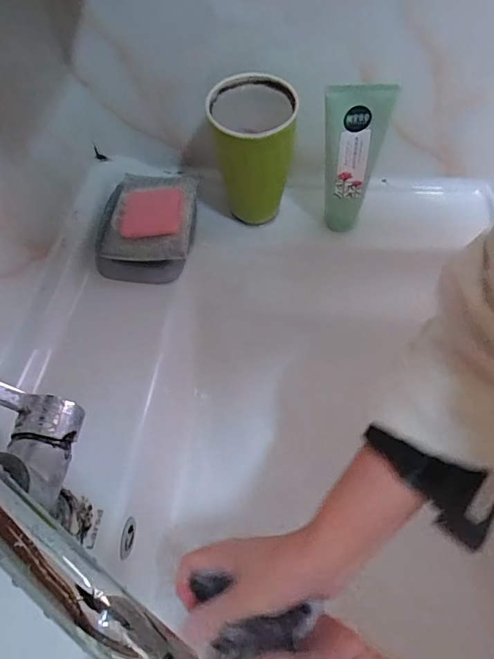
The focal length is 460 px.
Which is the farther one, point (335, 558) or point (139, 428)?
point (139, 428)

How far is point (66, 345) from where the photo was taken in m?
0.45

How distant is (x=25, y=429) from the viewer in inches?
12.21

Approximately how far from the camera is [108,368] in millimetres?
469

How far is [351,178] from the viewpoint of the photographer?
0.44 m

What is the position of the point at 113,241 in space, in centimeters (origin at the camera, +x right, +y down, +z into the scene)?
(-13.1, -8.6, 45.2)

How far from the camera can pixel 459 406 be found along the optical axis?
0.922 feet

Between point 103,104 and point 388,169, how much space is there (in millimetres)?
307

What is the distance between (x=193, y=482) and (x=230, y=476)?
0.04 meters

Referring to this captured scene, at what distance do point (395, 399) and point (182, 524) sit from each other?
0.28 metres

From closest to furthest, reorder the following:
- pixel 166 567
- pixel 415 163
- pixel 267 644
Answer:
pixel 267 644
pixel 166 567
pixel 415 163

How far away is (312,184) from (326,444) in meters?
0.29

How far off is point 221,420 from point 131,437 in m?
0.10

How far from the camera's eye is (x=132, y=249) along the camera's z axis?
0.45 meters

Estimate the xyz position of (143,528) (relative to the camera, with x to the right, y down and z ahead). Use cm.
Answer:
(-10.3, 19.7, 45.7)

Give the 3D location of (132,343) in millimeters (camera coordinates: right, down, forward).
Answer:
(-118, 15, 475)

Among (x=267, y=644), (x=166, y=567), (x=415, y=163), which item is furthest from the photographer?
(x=415, y=163)

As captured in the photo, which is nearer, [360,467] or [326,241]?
[360,467]

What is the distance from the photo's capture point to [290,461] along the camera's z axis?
50.0 cm

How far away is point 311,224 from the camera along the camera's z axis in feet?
1.64

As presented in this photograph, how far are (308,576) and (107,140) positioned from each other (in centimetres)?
45.8

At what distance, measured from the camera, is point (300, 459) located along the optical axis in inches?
19.66

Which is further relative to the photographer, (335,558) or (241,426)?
(241,426)
